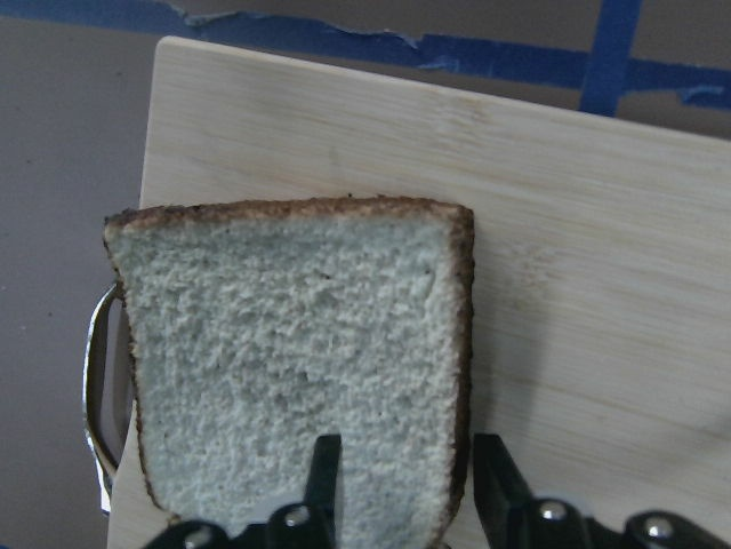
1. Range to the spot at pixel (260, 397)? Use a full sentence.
Relative to the camera, the spot at pixel (260, 397) sits at a depth of 155 millimetres.
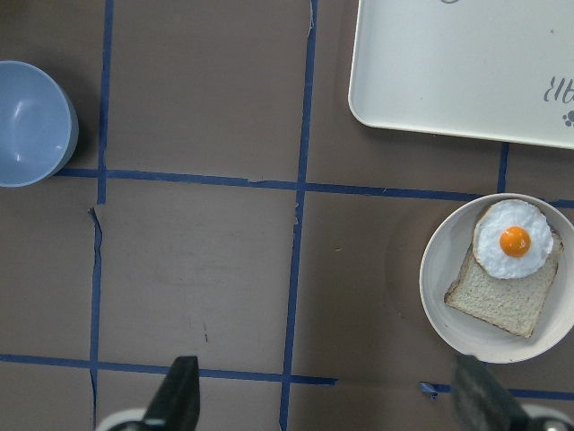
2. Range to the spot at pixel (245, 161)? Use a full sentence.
Relative to the camera, the spot at pixel (245, 161) sits at a depth of 501 millimetres.
